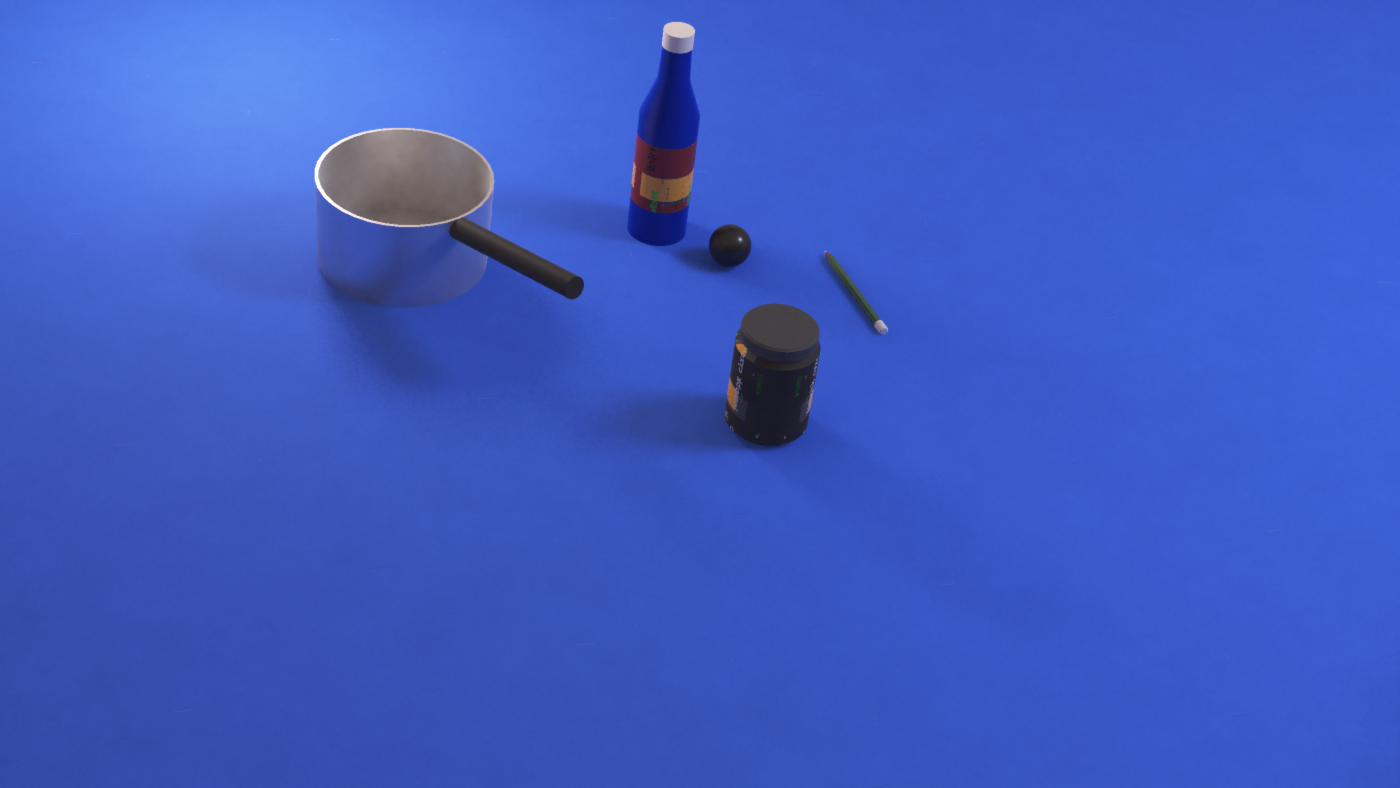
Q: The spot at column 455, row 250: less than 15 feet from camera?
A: Yep
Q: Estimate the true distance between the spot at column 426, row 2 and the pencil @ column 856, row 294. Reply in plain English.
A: Straight-line distance, the spot at column 426, row 2 to the pencil @ column 856, row 294: 2.3 feet.
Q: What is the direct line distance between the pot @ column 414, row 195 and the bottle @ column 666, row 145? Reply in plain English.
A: In the real scene, the pot @ column 414, row 195 and the bottle @ column 666, row 145 are separated by 0.9 feet, point to point.
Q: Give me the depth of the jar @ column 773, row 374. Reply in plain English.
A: From the lens, the jar @ column 773, row 374 is about 6.7 feet away.
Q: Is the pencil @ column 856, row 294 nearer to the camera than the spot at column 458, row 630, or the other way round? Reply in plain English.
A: Looking at the spot at column 458, row 630 and the pencil @ column 856, row 294, what sits nearer the lens is the spot at column 458, row 630.
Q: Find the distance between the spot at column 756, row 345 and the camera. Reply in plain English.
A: The distance from the camera to the spot at column 756, row 345 is 6.6 feet.
